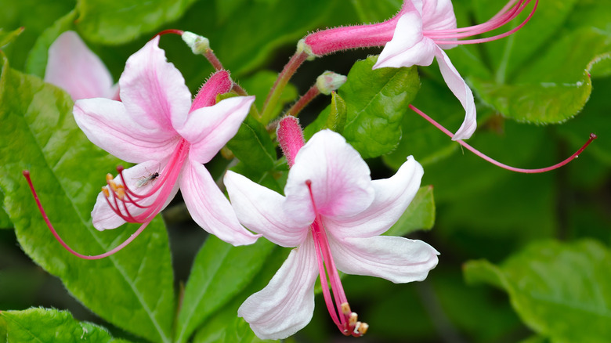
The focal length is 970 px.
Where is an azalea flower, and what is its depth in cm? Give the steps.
Location: (326, 231)
Edges: (282, 337), (357, 153)
Apparent size = √((357 - 282)² + (337 - 153)²) = 199 px
Actual size ≈ 3.6 cm
Depth = focal length · actual size / apparent size = 970 · 3.6 / 199 = 17.5 cm
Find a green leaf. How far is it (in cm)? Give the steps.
Location: (536, 99)
Edges: (480, 97), (587, 100)
Apparent size = √((587 - 480)² + (100 - 97)²) = 107 px
Actual size ≈ 2.4 cm
Depth = focal length · actual size / apparent size = 970 · 2.4 / 107 = 21.8 cm
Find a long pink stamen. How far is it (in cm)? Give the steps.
Location: (497, 162)
Edges: (410, 107), (576, 157)
Apparent size = √((576 - 410)² + (157 - 107)²) = 173 px
Actual size ≈ 3.5 cm
Depth = focal length · actual size / apparent size = 970 · 3.5 / 173 = 19.6 cm
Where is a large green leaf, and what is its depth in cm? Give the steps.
Location: (374, 106)
Edges: (350, 143), (398, 68)
Apparent size = √((398 - 350)² + (143 - 68)²) = 89 px
Actual size ≈ 1.7 cm
Depth = focal length · actual size / apparent size = 970 · 1.7 / 89 = 18.5 cm
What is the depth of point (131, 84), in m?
0.17
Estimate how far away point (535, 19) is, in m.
0.24
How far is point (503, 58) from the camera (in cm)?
24.3
